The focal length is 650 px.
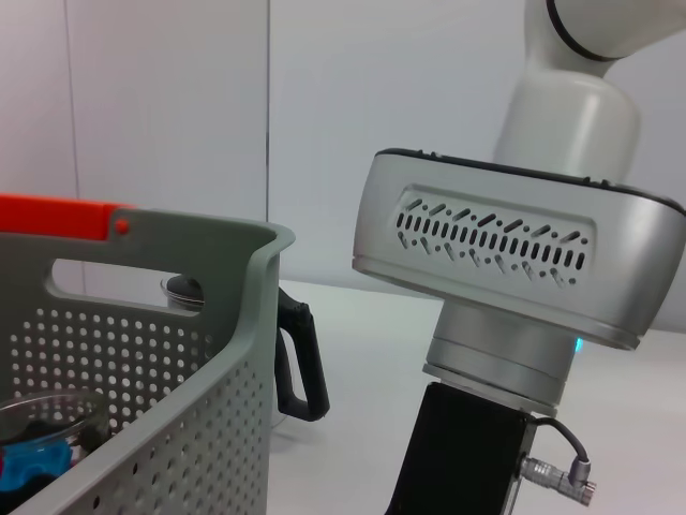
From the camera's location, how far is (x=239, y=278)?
0.379 m

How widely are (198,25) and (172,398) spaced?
1.947 ft

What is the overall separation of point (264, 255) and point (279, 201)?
615 millimetres

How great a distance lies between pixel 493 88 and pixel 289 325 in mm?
465

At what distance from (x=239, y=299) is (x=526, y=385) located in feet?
0.626

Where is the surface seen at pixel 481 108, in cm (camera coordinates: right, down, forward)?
(17.9, -18.7, 80.7)

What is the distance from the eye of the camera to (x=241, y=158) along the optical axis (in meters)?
0.892

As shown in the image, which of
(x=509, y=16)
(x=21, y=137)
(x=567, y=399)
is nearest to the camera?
(x=21, y=137)

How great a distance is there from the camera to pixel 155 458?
0.233m

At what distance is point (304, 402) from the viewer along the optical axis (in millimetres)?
512

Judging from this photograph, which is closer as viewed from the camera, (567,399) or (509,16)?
(567,399)

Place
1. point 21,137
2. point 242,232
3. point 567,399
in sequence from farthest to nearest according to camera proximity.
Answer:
1. point 567,399
2. point 21,137
3. point 242,232

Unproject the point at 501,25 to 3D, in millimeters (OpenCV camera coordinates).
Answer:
(194, -279, 777)

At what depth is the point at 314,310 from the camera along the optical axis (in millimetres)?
808

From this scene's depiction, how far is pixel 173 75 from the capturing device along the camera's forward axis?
2.354ft

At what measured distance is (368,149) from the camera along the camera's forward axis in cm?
85.6

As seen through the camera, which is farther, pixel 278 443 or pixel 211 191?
pixel 211 191

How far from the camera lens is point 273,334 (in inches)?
13.81

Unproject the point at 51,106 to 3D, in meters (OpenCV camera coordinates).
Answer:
(-0.228, -0.124, 0.530)

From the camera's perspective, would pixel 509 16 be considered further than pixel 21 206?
Yes

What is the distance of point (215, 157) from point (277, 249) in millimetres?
599

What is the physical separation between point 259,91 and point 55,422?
1.916ft

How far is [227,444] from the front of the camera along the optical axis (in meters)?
0.299
